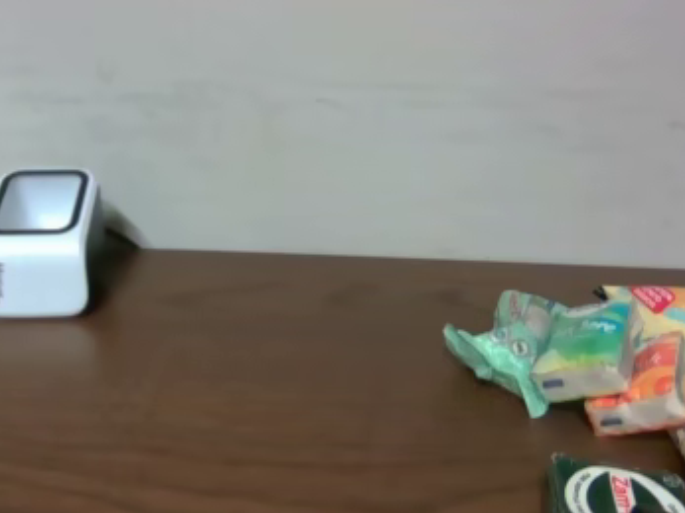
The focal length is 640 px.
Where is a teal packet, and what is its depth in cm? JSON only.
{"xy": [502, 354], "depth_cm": 41.9}
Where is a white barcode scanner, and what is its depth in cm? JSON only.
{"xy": [40, 229], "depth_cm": 49.9}
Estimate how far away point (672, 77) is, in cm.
51.8
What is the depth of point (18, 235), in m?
0.48
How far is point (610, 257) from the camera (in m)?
0.60
